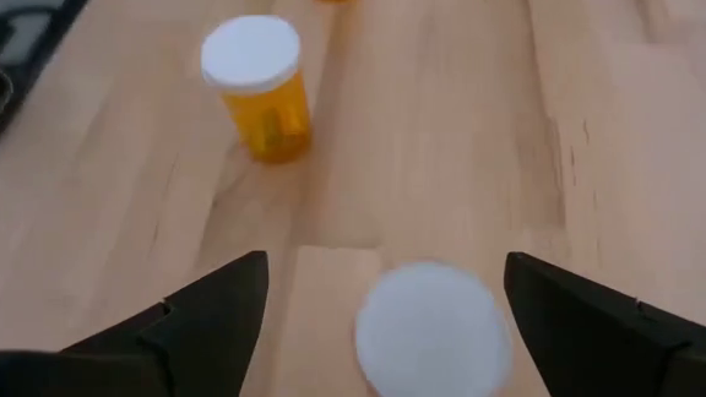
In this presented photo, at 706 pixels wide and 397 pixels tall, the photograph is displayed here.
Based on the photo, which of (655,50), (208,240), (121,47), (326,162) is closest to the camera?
(208,240)

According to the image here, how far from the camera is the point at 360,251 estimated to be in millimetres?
195

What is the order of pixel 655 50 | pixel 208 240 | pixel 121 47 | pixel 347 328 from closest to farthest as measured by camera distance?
pixel 347 328 < pixel 208 240 < pixel 655 50 < pixel 121 47

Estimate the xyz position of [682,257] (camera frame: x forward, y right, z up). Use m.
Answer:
(0.187, 0.156, -0.028)

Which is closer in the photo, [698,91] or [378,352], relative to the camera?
[378,352]

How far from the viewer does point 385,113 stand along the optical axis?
9.34 inches

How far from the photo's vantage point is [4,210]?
215 mm

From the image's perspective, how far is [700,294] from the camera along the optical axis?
0.179 m

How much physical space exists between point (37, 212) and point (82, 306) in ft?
0.217

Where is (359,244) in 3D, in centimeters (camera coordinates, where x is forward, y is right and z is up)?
(19.7, 0.3, -2.3)

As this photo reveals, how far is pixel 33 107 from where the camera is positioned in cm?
25.1

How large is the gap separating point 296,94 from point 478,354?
0.456 feet

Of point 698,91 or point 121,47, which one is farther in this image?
point 121,47

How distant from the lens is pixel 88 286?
192 mm

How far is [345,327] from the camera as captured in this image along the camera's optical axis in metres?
0.178

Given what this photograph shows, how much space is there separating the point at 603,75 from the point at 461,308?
210 mm

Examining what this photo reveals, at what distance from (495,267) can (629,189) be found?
0.285ft

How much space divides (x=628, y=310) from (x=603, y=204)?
0.154 m

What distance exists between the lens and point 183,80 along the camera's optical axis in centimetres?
25.7

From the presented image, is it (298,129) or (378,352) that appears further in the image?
(298,129)

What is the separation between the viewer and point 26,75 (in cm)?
25.8

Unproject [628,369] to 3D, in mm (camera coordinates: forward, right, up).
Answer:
(66, 46, -29)

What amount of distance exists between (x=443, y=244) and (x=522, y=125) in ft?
0.296
